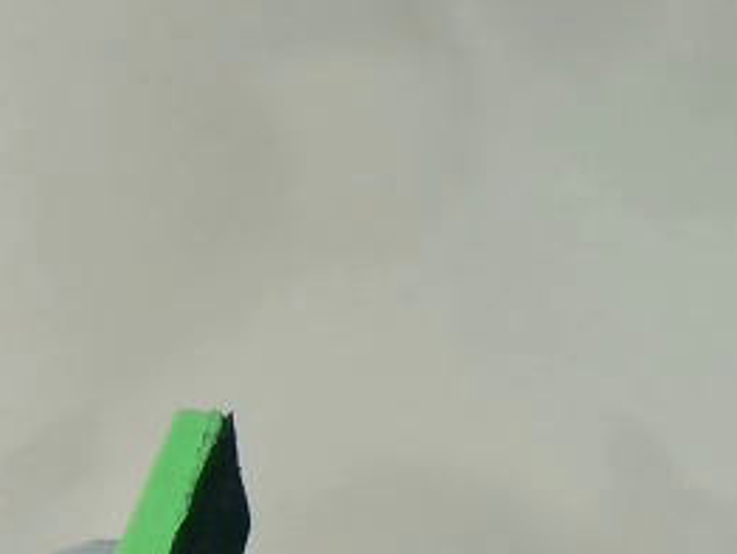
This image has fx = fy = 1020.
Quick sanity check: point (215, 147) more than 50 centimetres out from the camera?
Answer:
no
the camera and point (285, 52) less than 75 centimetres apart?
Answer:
yes
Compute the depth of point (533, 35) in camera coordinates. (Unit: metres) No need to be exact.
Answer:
0.30 metres
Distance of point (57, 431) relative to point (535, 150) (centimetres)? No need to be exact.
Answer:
18 centimetres
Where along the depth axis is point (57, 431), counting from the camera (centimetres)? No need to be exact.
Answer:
33 centimetres
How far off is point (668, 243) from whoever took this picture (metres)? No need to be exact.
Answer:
0.32 metres
